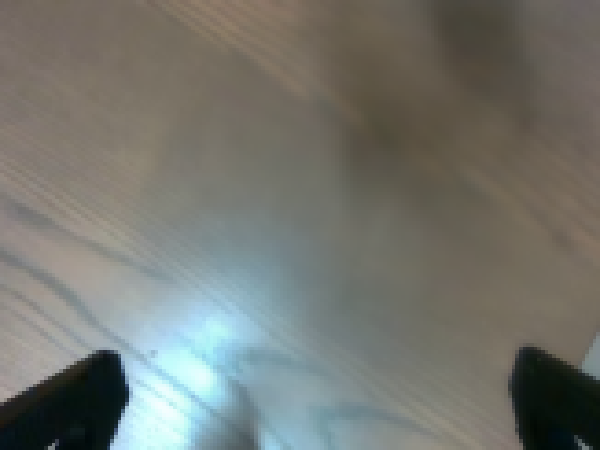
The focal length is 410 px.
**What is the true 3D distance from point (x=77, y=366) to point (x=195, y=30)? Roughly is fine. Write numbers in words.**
twelve inches

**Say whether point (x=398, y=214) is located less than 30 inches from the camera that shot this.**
yep

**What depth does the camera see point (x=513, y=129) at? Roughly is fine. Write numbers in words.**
thirteen inches

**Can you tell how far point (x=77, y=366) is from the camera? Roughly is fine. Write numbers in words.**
three inches

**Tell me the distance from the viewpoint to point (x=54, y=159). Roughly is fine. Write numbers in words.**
thirteen inches

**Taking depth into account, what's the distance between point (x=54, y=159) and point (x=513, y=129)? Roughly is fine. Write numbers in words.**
fifteen inches

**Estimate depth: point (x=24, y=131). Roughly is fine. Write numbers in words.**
thirteen inches

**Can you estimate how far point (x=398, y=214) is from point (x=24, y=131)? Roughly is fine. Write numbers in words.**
twelve inches

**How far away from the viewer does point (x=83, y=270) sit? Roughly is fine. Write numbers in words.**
thirteen inches

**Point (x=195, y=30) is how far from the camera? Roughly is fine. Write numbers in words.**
thirteen inches

